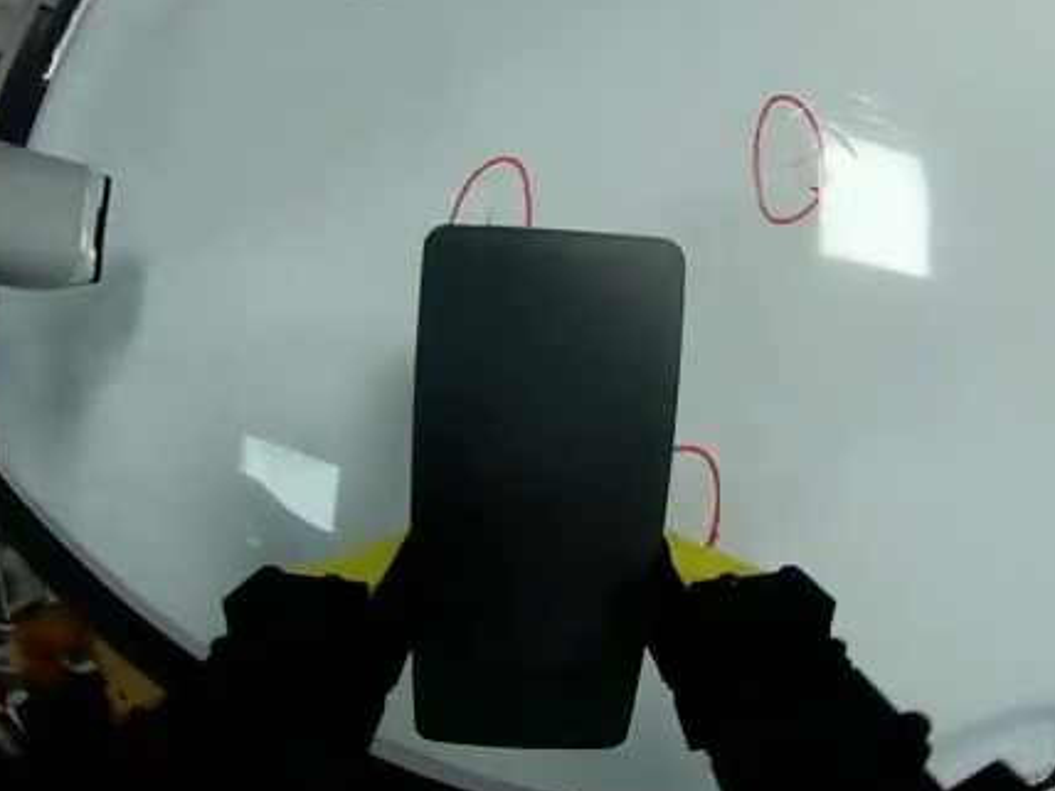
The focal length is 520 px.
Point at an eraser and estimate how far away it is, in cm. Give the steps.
Location: (548, 481)
Edges: (412, 479), (665, 500)
Size in the image = √((665 − 412)² + (500 − 479)²) = 254 px
Physical size ≈ 4.6 cm
Depth = focal length × physical size ÷ size in the image = 520 × 4.6 ÷ 254 = 9.4 cm
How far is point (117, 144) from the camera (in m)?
0.228
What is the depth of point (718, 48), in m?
0.166
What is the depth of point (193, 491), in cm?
20.4
